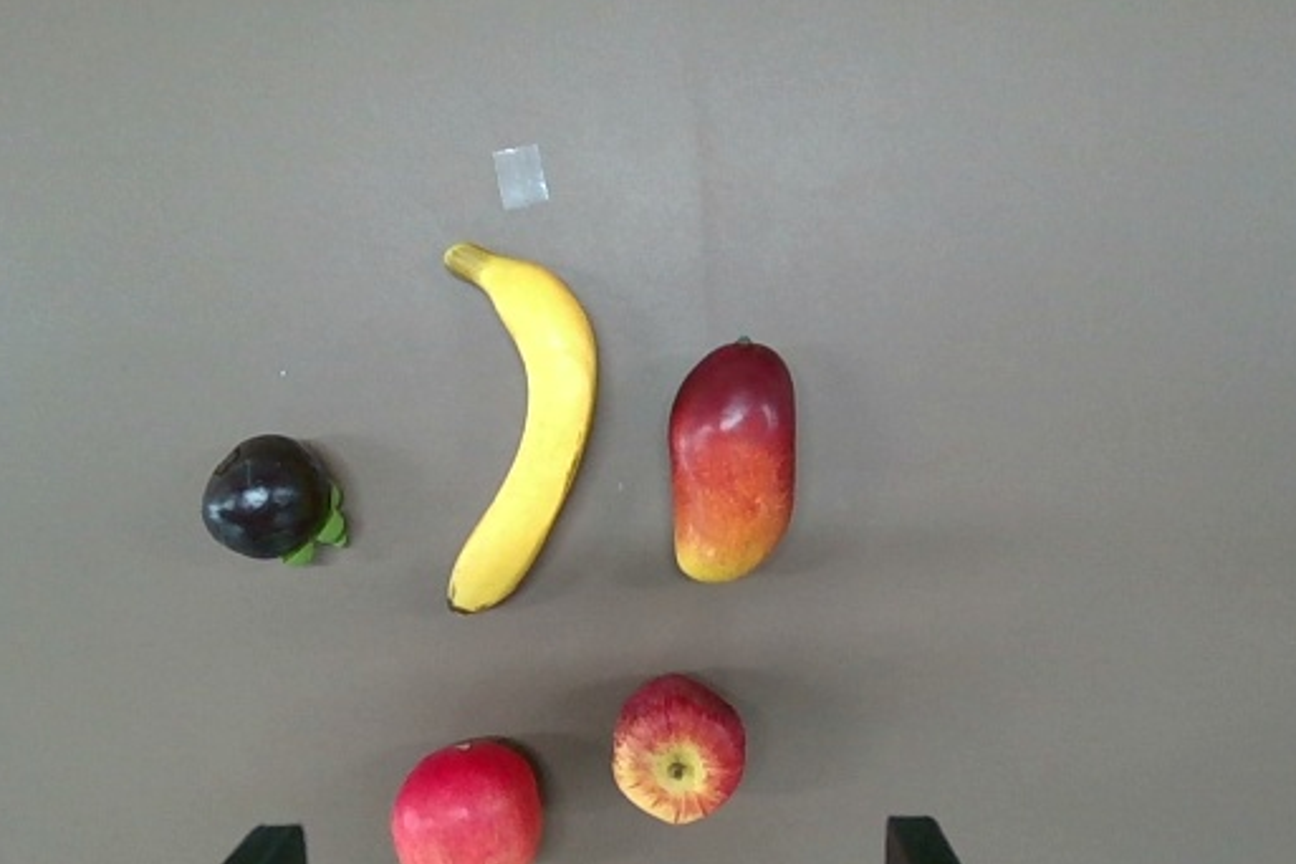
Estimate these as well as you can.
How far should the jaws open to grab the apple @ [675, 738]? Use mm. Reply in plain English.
Close to 67 millimetres.
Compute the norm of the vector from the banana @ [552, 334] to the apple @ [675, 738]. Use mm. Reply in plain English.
It's about 209 millimetres.
